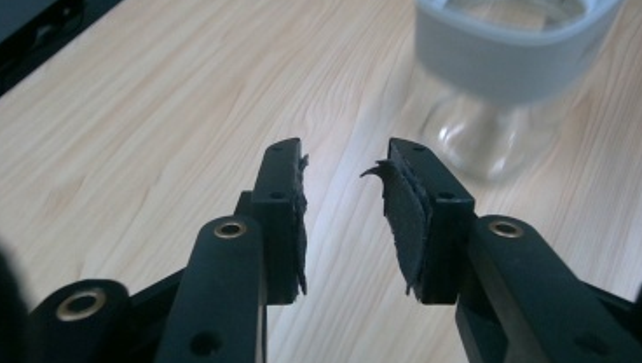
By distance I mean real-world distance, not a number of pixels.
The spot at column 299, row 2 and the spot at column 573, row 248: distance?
~12 in

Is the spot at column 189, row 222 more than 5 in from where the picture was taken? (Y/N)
Y

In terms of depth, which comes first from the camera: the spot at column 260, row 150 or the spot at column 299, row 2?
the spot at column 260, row 150

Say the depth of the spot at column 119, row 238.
~10 in

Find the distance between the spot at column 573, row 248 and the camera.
~8 in

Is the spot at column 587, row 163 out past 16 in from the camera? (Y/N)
N

